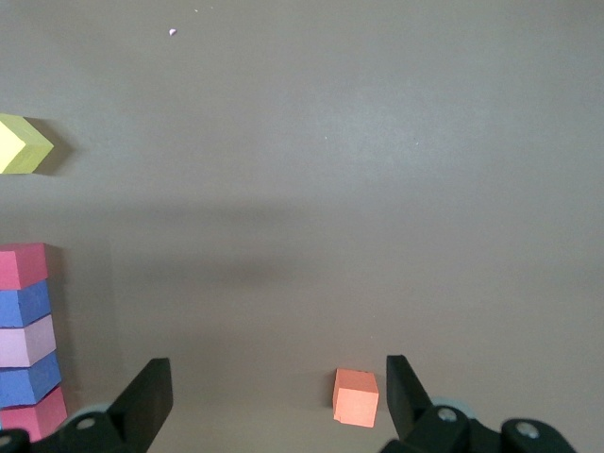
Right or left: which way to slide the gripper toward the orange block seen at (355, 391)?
right

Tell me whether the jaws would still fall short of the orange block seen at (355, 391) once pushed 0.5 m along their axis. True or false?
False

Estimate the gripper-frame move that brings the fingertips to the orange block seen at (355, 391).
0.092 m to the right, 0.232 m down, 0.364 m forward

